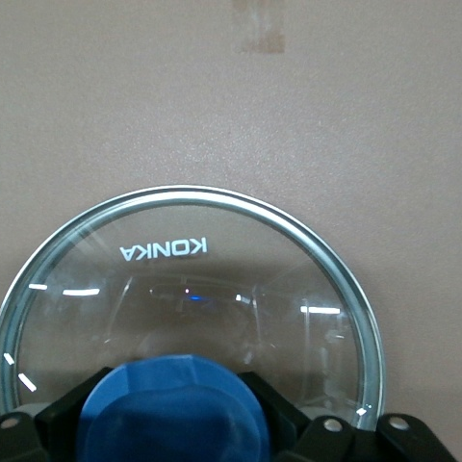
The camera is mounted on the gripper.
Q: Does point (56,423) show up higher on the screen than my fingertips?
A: No.
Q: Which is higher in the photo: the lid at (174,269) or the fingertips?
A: In the photo, the lid at (174,269) appears higher than the fingertips.
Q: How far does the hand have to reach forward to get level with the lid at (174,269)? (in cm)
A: The lid at (174,269) is 0.6 cm ahead.
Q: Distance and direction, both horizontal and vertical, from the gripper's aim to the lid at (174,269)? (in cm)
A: That's 0.3 cm to the left and 4.6 cm up.
